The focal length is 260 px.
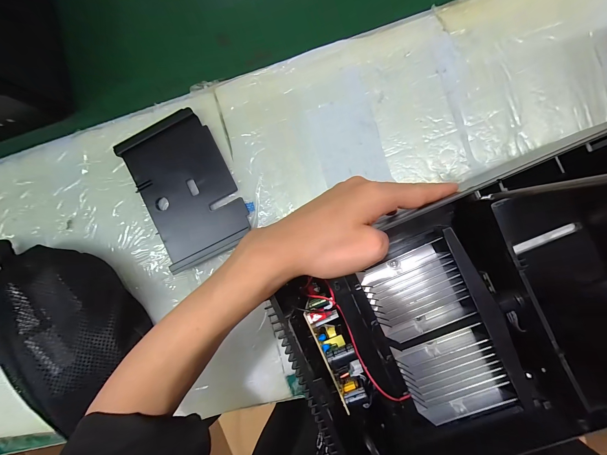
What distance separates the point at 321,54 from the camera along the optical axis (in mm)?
329

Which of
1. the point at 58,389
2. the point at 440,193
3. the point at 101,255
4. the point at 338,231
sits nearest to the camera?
the point at 338,231

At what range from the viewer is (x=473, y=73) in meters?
0.31

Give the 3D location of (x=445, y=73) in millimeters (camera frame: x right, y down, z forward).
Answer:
(170, -185, 315)

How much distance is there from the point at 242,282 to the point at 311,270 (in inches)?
1.93

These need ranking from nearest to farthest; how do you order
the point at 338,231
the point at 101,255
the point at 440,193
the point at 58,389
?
the point at 338,231, the point at 440,193, the point at 58,389, the point at 101,255

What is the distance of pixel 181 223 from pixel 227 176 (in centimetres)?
8.8

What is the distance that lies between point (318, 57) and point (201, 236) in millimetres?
273

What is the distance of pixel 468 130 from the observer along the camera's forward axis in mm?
314

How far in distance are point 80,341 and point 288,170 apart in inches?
12.48

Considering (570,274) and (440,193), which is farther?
(570,274)

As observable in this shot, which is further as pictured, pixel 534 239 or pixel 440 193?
pixel 534 239

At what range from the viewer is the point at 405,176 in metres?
0.32

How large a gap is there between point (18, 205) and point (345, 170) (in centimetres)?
48.4

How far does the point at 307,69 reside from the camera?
0.33 metres

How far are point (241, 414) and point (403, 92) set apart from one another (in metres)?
0.80

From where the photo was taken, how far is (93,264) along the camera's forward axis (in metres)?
0.34

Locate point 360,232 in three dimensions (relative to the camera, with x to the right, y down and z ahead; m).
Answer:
(0.038, 0.003, 0.173)

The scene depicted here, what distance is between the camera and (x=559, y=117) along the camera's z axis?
0.990 ft

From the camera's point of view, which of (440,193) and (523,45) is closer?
(440,193)

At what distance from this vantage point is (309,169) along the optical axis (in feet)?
1.10

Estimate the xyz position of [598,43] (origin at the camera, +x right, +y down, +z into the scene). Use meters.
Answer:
(0.331, -0.207, 0.295)

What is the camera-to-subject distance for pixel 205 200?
13.74 inches
